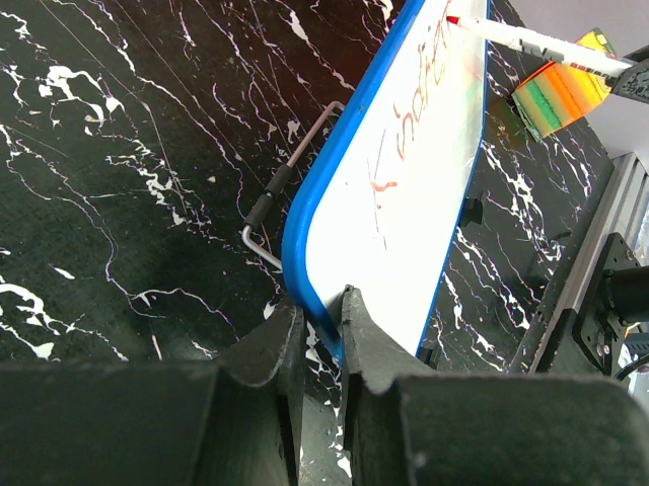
Straight-line distance from the fingertips of the gripper to the marker seen at (x=521, y=39): greater than 8 in? Answer in JSON. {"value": false}
Which way, left or right, should the marker seen at (x=521, y=39) be dragged across the image to reach the whiteboard seen at (x=377, y=205)? Answer in JSON. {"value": "left"}
Down or up in the picture: which way must the whiteboard seen at (x=377, y=205) go to end up at the marker seen at (x=521, y=39)? Answer in JSON. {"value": "up"}
Would 2 in of travel straight ahead put the fingertips short of the whiteboard seen at (x=377, y=205)? Answer in JSON. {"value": false}
